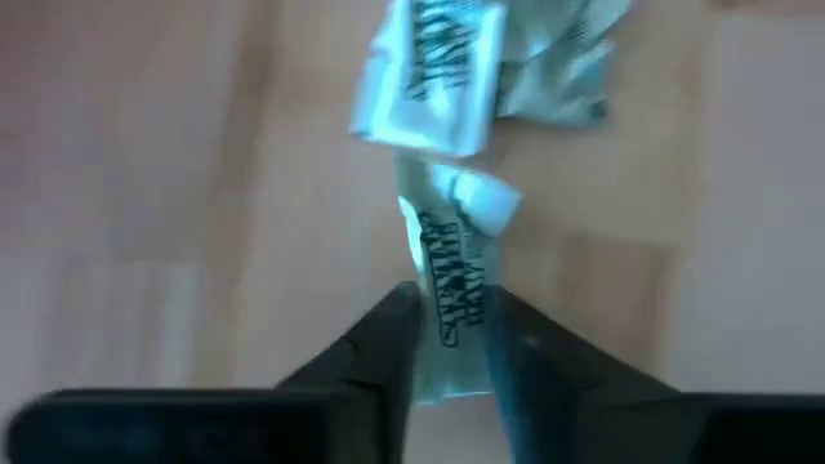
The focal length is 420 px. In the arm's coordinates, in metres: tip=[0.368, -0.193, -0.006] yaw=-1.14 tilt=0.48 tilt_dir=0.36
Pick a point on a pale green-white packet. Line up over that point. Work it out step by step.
Pale green-white packet: at (456, 201)
Spot straight below the gripper: (454, 308)
Offset right in the image ≈ -0.002 m
Offset up in the image ≈ 0.025 m
Image right, in the arm's axes = (cos(yaw), sin(yaw)) = (cos(-1.14), sin(-1.14)) = (0.418, -0.909)
Image up, in the arm's axes = (-sin(yaw), cos(yaw)) = (0.909, 0.418)
Move = offset right × image right + offset up × image up = -0.002 × (0.418, -0.909) + 0.025 × (0.909, 0.418) = (0.022, 0.012) m
Goal = tip + move = (0.368, -0.193) + (0.022, 0.012) = (0.390, -0.181) m
Length of the move = √(0.022² + 0.012²) = 0.025 m
Lined up before the move (within 0.02 m)? 0.025 ≥ 0.02, so no
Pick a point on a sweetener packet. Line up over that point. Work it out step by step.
Sweetener packet: at (426, 97)
Spot straight below the gripper: (454, 308)
Offset right in the image ≈ -0.007 m
Offset up in the image ≈ 0.051 m
Image right, in the arm's axes = (cos(yaw), sin(yaw)) = (cos(-1.14), sin(-1.14)) = (0.418, -0.909)
Image up, in the arm's axes = (-sin(yaw), cos(yaw)) = (0.909, 0.418)
Move = offset right × image right + offset up × image up = -0.007 × (0.418, -0.909) + 0.051 × (0.909, 0.418) = (0.043, 0.028) m
Goal = tip + move = (0.368, -0.193) + (0.043, 0.028) = (0.411, -0.165) m
Length of the move = √(0.043² + 0.028²) = 0.051 m
Lined up before the move (within 0.02 m)? 0.051 ≥ 0.02, so no
